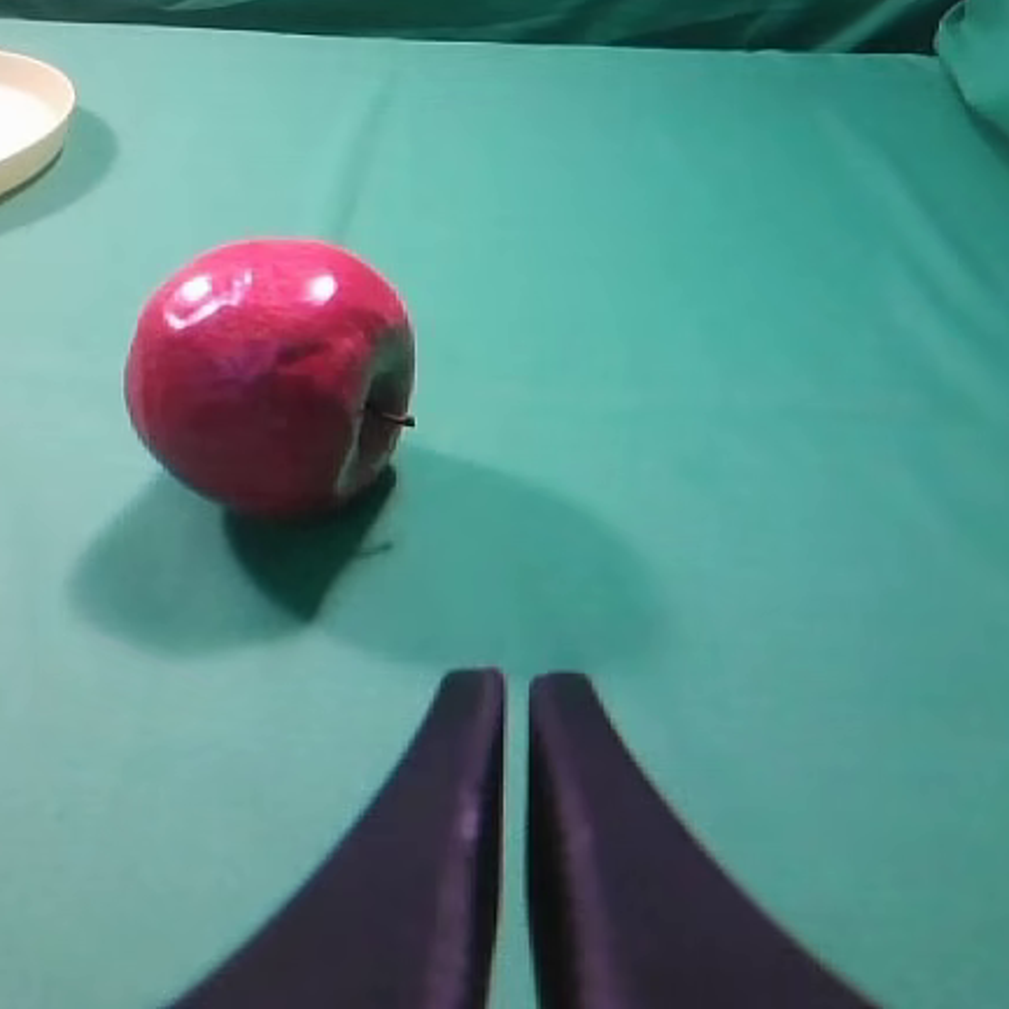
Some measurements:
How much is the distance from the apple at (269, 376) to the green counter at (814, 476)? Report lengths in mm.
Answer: It comes to 174 mm.
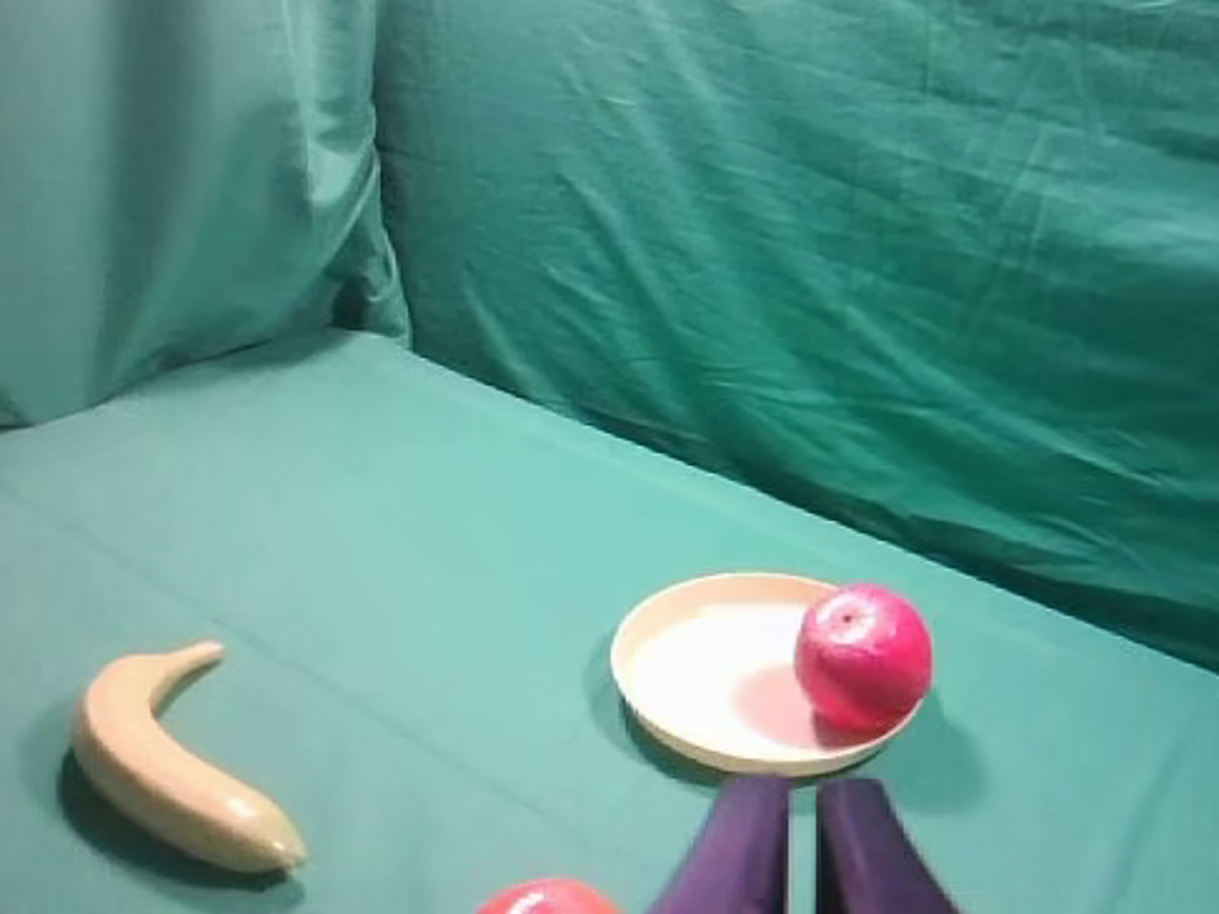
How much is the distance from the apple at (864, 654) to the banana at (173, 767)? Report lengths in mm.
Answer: It comes to 341 mm.
